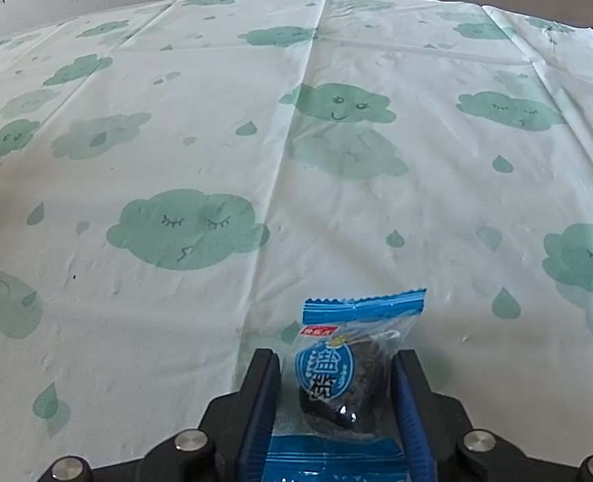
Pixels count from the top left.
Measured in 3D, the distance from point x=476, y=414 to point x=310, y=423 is 5.3 cm.
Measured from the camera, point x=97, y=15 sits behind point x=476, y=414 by 32.1 cm.
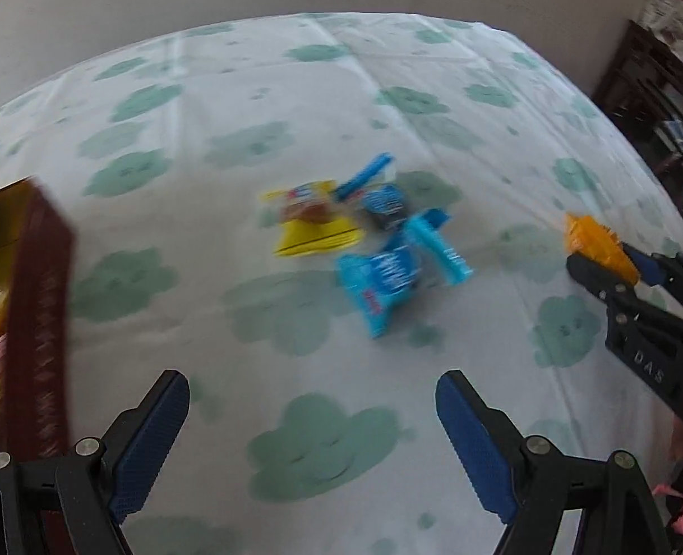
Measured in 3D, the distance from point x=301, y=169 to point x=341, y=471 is 17.4 cm.
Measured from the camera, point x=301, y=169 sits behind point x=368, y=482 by 8.2 cm.
